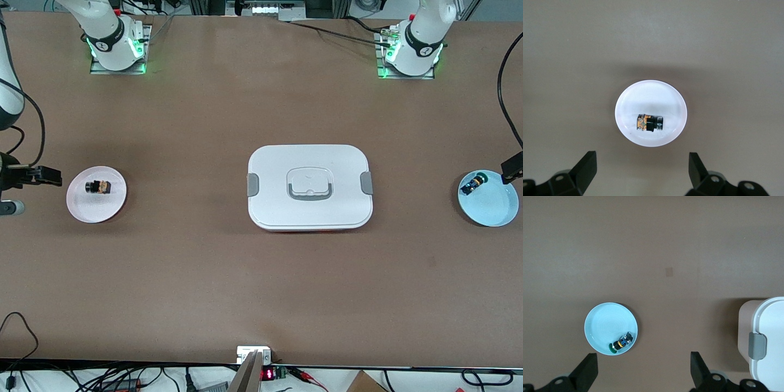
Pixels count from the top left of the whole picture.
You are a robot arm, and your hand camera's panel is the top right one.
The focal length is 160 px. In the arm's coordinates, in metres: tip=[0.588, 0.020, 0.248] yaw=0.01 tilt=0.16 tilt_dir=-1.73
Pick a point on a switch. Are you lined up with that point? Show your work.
Switch: at (649, 123)
Where the gripper would land: (651, 95)
Offset right in the image ≈ -0.006 m
Offset up in the image ≈ -0.065 m
Image right, in the arm's axes = (cos(yaw), sin(yaw)) = (cos(0.01), sin(0.01)) = (1.000, 0.010)
Image up, in the arm's axes = (-sin(yaw), cos(yaw)) = (-0.010, 1.000)
Move = offset right · image right + offset up · image up = -0.006 · (1.000, 0.010) + (-0.065) · (-0.010, 1.000) = (-0.005, -0.065) m
Target = tip + move = (0.588, 0.020) + (-0.005, -0.065) = (0.583, -0.045) m
Length of the move = √((-0.005)² + (-0.065)²) = 0.065 m
Lined up (within 0.02 m)? 0.065 ≥ 0.02, so no
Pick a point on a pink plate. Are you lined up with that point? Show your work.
Pink plate: at (651, 113)
Where the gripper would land: (651, 95)
Offset right in the image ≈ -0.002 m
Offset up in the image ≈ -0.049 m
Image right, in the arm's axes = (cos(yaw), sin(yaw)) = (cos(0.01), sin(0.01)) = (1.000, 0.010)
Image up, in the arm's axes = (-sin(yaw), cos(yaw)) = (-0.010, 1.000)
Move = offset right · image right + offset up · image up = -0.002 · (1.000, 0.010) + (-0.049) · (-0.010, 1.000) = (-0.002, -0.049) m
Target = tip + move = (0.588, 0.020) + (-0.002, -0.049) = (0.586, -0.029) m
Length of the move = √((-0.002)² + (-0.049)²) = 0.049 m
Lined up (within 0.02 m)? 0.049 ≥ 0.02, so no
